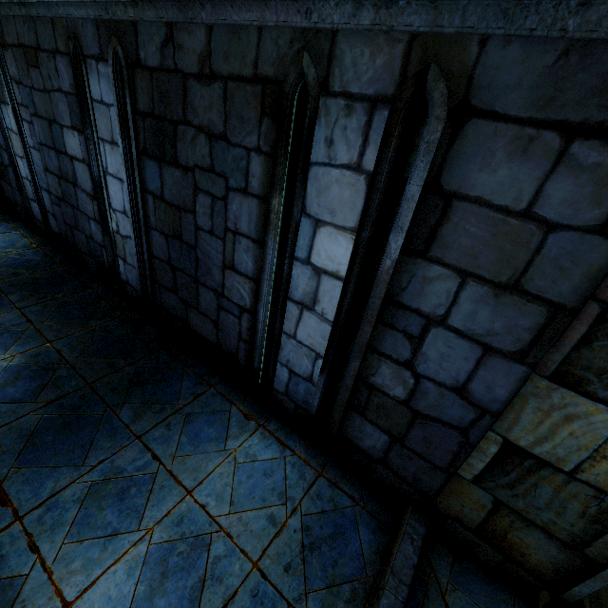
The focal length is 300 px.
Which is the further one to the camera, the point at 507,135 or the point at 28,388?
the point at 28,388

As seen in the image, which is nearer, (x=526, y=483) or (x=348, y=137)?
(x=348, y=137)

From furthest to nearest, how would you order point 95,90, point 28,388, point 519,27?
point 95,90 → point 28,388 → point 519,27

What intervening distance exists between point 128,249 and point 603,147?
5553 millimetres

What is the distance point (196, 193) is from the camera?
3.53 metres

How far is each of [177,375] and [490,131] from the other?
4.31 meters

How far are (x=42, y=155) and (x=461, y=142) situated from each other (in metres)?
7.16

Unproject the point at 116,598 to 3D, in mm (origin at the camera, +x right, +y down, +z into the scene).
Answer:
(-1442, 2267, 2336)

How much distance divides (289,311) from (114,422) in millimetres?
2434

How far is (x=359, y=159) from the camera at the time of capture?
231 cm

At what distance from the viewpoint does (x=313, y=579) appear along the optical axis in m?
2.63

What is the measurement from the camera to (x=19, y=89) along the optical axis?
17.3ft

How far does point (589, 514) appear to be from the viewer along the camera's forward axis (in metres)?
2.26

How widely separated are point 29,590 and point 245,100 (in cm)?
429

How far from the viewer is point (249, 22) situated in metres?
2.42

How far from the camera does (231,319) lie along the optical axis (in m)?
3.98

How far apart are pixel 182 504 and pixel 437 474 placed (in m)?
2.47

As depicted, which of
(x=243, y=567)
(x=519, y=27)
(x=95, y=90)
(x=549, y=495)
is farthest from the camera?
(x=95, y=90)

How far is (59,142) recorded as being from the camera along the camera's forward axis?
5074 millimetres

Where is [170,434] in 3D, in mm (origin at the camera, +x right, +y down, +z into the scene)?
(-1547, 1514, 3523)

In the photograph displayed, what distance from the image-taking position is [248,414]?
393 centimetres

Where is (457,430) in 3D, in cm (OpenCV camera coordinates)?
(132, 109, 262)
